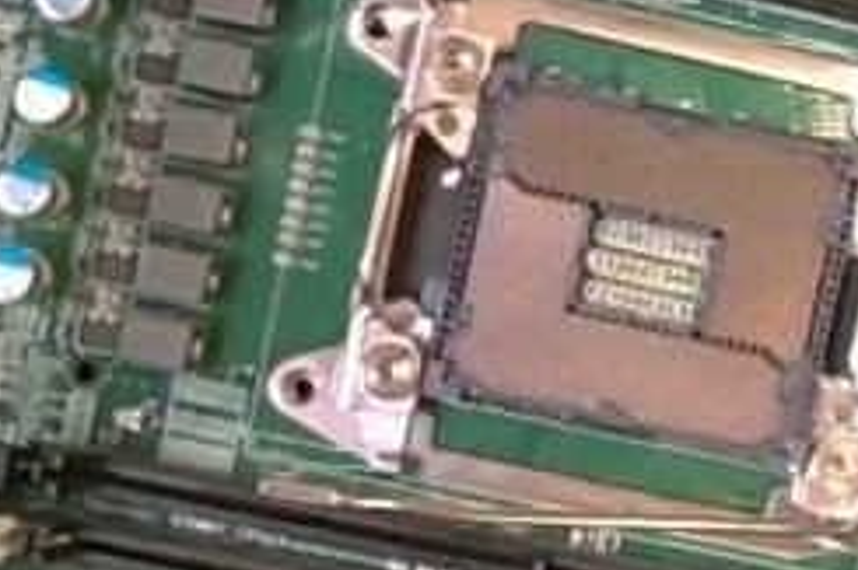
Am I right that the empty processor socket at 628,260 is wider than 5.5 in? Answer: no
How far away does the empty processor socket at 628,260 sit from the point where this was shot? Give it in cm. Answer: 21.1 cm
